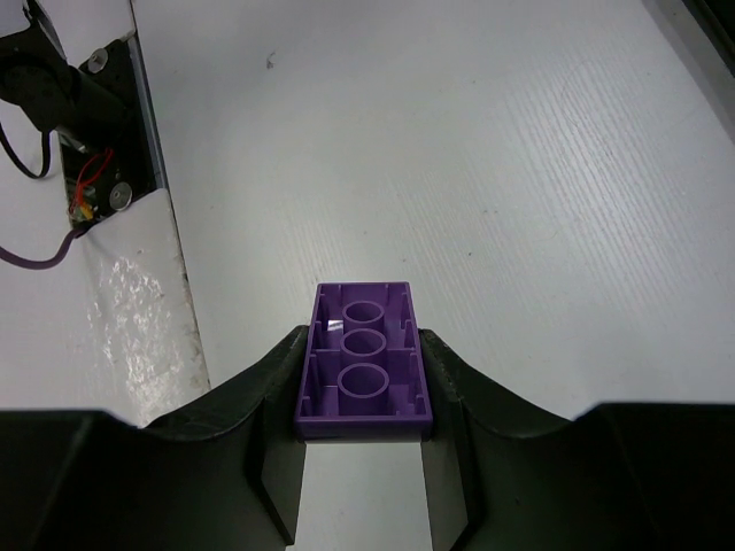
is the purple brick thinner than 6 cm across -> yes
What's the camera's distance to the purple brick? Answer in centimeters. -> 11.7 cm from the camera.
